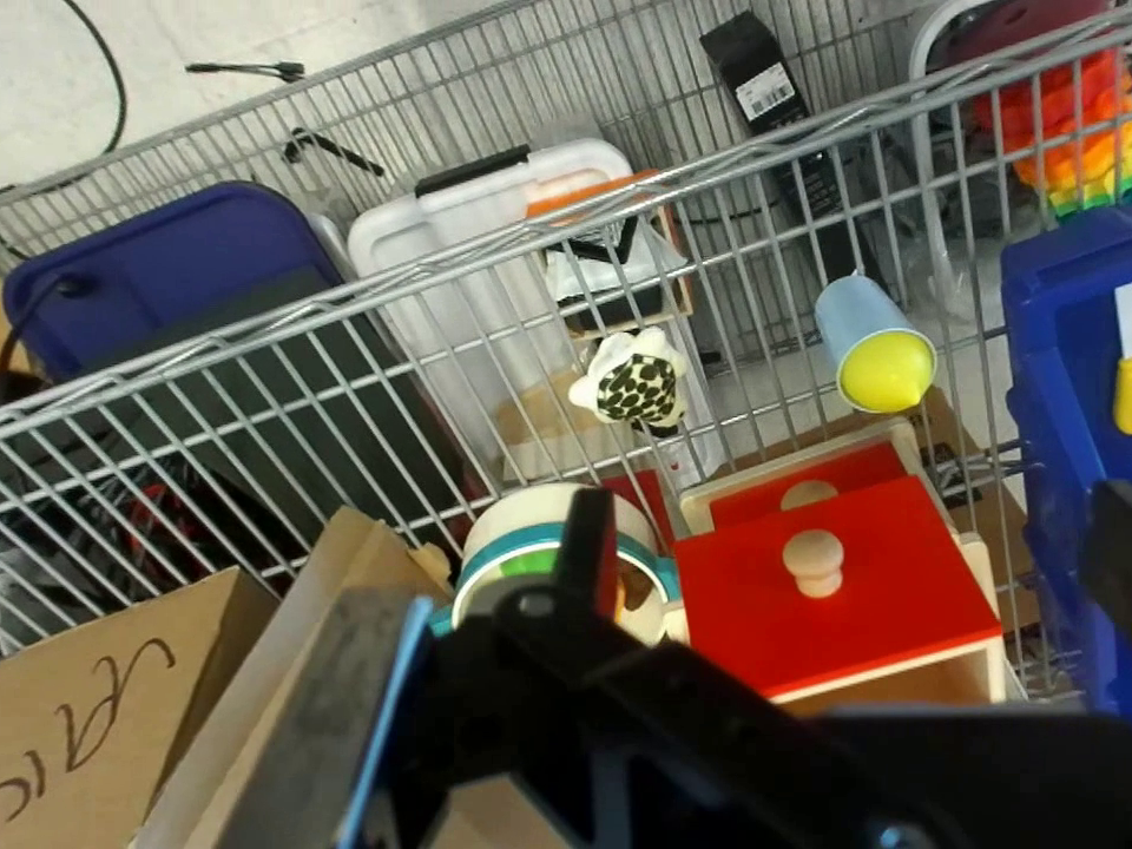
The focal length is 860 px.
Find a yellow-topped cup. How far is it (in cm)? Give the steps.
Position in the image: (880, 349)
Edge pixels: (832, 357), (915, 329)
Size in pixels = sqrt((915 - 832)^2 + (357 - 329)^2) = 88 px
Physical size ≈ 4.1 cm
Distance = focal length * physical size / size in pixels = 860 * 4.1 / 88 = 40.1 cm
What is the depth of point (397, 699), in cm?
9.6
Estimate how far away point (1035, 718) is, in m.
0.096
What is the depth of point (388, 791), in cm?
8.5
